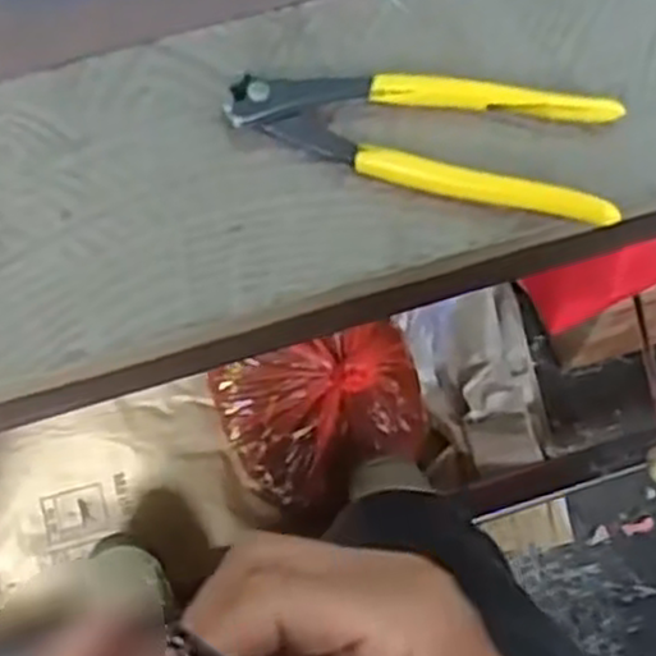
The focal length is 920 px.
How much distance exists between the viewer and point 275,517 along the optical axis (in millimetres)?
1023

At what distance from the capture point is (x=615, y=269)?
0.840 metres

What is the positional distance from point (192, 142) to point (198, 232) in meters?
0.046

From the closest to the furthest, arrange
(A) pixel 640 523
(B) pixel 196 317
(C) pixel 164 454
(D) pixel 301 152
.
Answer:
(B) pixel 196 317
(D) pixel 301 152
(C) pixel 164 454
(A) pixel 640 523

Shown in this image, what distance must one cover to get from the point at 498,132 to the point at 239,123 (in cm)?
11.1

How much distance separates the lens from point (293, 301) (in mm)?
354

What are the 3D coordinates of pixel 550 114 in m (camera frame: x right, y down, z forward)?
(0.096, -0.092, 0.390)

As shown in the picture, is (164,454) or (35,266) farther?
(164,454)

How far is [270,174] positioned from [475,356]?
2.712 feet

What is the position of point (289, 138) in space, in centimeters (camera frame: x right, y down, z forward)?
(-1.6, -8.1, 38.5)

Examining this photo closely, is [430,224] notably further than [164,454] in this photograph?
No

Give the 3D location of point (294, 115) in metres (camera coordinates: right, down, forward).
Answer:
(-0.014, -0.091, 0.388)

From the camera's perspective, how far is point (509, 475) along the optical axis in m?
1.049

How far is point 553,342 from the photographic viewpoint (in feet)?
4.089

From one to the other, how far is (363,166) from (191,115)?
0.080 meters

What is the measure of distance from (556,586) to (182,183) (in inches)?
34.21

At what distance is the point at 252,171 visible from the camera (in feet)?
1.241

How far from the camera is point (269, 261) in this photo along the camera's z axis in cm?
35.7

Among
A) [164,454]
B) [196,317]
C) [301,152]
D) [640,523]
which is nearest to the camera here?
[196,317]

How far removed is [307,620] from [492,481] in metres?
0.851

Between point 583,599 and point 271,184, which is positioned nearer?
point 271,184

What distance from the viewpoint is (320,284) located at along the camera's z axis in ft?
1.163

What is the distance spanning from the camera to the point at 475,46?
414 millimetres
